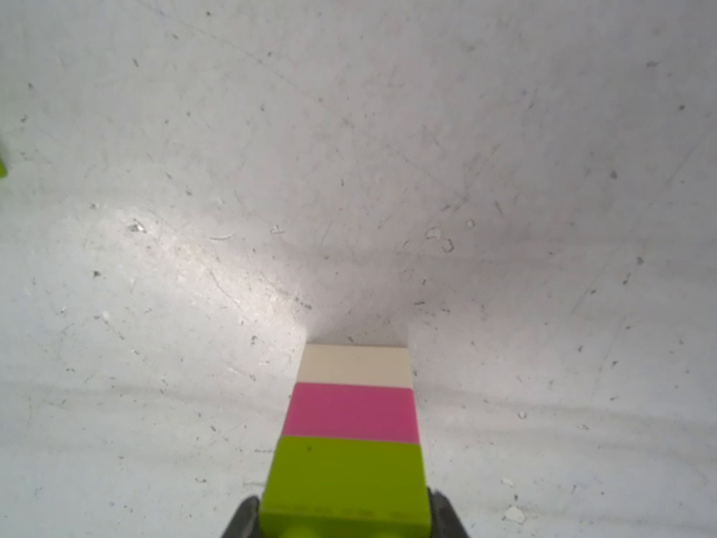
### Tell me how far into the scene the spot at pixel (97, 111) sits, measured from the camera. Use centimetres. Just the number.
10.6

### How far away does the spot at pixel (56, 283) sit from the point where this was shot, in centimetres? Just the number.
12.2

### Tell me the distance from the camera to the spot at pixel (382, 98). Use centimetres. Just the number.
10.6

